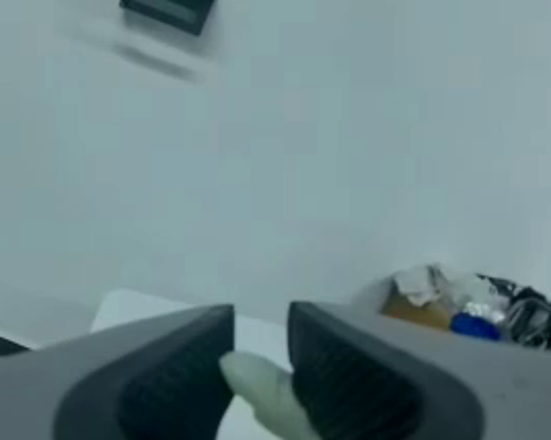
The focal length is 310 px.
The surface at (255,40) nearer to the lens than the surface at (406,105)? Answer: yes
Given the surface at (488,272) and the surface at (153,290), return the one closer to the camera. Answer: the surface at (153,290)
Depth of the surface at (278,196) from the viewer? Answer: roughly 27.5 inches
What's the distance between the surface at (278,196) and the surface at (387,83)? Answer: roughly 14.1 inches
please estimate depth for the surface at (387,83) Answer: roughly 24.9 inches
The surface at (153,290) and the surface at (255,40): distance? Answer: roughly 25.1 inches
camera to the surface at (81,134) distance pls Answer: roughly 21.9 inches
